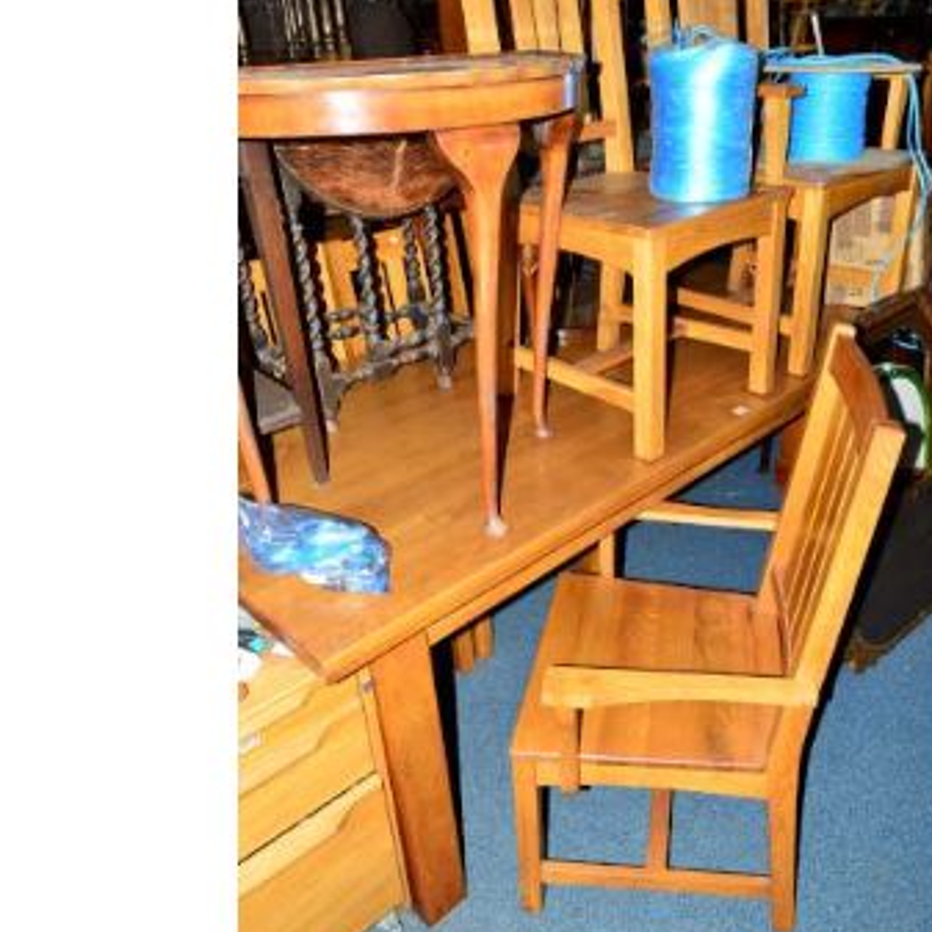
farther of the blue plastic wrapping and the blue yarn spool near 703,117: The blue yarn spool
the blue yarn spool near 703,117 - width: 0.6 feet
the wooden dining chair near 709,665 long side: 2.9 feet
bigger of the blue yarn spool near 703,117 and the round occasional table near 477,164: The round occasional table
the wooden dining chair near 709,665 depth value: 5.4 feet
